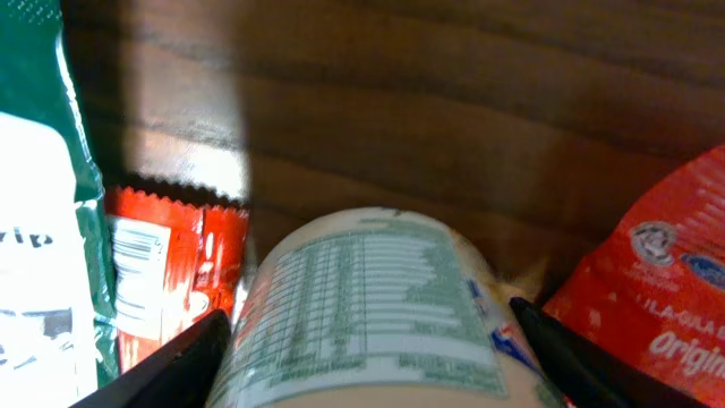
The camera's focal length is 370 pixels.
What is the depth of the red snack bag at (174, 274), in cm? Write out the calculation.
Actual size ≈ 3.1 cm
Opposite edges: (117, 280), (239, 268)
Size in pixels = √((239 − 117)² + (280 − 268)²) = 123 px
Depth = focal length × actual size ÷ size in pixels = 370 × 3.1 ÷ 123 = 9.3 cm
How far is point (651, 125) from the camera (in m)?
0.09
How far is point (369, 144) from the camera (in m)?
0.09
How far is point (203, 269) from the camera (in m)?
0.10
